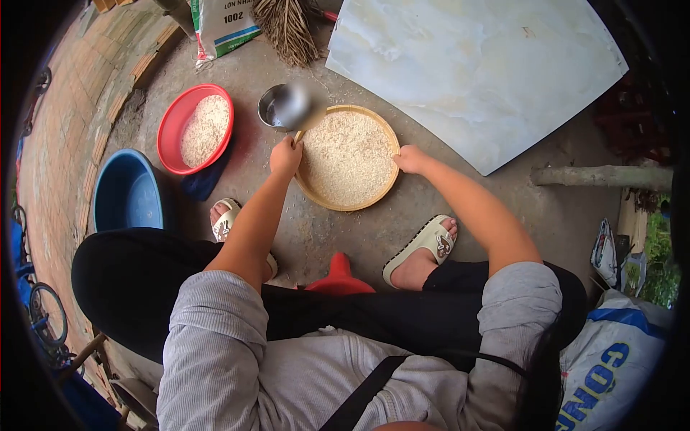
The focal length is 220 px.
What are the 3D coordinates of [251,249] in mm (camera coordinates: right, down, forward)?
(-134, 47, 279)

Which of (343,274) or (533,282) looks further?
(343,274)

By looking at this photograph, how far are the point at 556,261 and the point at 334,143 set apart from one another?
110.7 centimetres

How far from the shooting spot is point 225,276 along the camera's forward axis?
0.208 metres

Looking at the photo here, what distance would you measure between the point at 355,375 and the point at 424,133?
596mm

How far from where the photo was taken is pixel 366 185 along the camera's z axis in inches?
21.57

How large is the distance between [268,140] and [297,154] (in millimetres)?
142

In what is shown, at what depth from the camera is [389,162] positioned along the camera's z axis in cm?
54.7

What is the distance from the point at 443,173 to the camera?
0.364 metres

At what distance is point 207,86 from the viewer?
0.448m

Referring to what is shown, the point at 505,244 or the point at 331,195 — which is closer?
the point at 505,244

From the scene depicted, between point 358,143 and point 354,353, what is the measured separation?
0.468m

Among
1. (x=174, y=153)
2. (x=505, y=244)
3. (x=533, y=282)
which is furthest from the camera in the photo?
(x=174, y=153)

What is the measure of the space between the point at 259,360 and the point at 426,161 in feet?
1.377

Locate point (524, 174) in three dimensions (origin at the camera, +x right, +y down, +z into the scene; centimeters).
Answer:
(63.9, -14.5, 61.5)

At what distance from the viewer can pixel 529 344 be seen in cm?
12.4

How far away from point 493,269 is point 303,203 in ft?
1.551

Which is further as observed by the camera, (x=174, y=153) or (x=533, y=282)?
(x=174, y=153)

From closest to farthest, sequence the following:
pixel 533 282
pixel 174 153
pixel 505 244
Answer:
1. pixel 533 282
2. pixel 505 244
3. pixel 174 153

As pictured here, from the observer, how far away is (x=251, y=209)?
0.314 m

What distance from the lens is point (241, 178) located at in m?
0.555

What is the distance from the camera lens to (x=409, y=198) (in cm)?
60.3

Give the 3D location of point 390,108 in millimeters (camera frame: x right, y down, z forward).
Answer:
(114, -300, 572)
